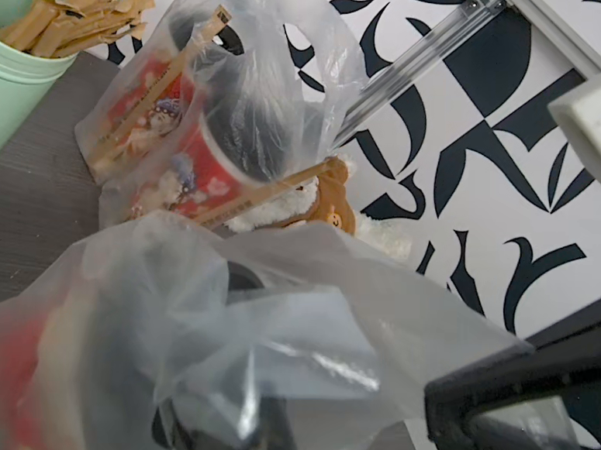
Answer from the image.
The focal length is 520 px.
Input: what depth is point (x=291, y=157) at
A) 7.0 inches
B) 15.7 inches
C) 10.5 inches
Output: B
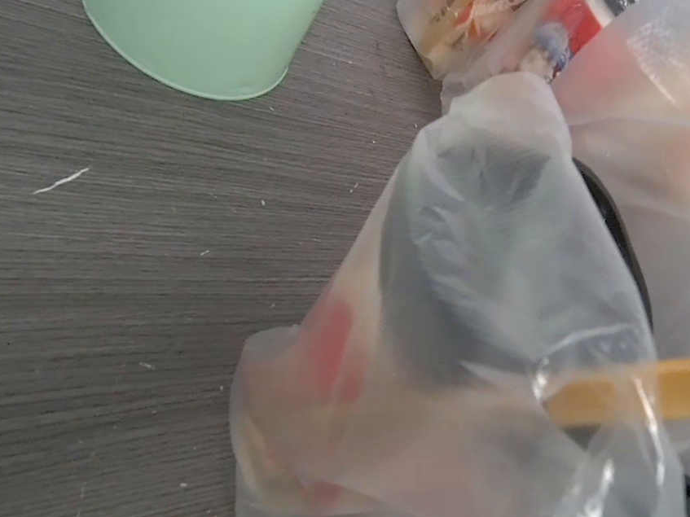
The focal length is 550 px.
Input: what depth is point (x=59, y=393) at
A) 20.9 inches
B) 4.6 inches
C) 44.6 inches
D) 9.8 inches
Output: D
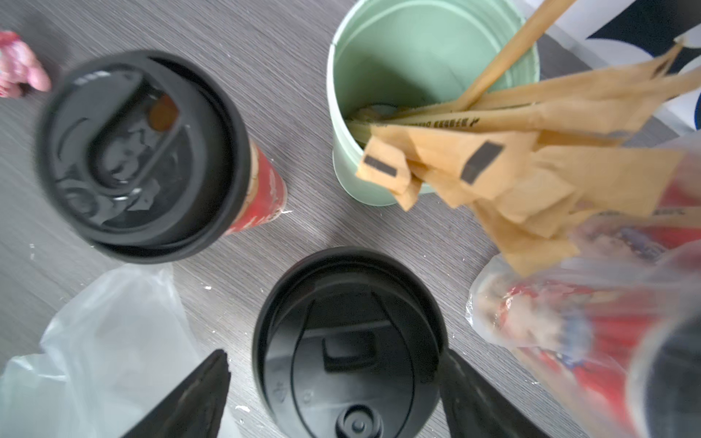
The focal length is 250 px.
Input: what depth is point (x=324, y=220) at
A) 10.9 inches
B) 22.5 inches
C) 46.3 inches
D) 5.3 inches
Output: A
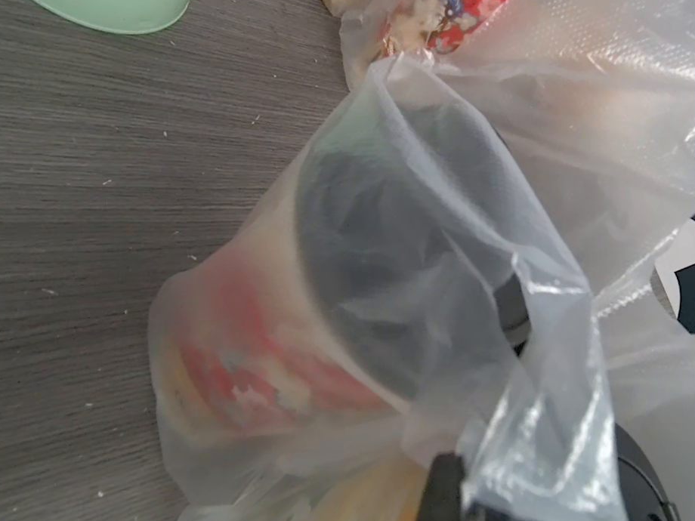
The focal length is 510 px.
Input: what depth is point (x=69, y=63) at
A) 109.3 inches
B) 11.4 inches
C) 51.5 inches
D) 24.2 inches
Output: B
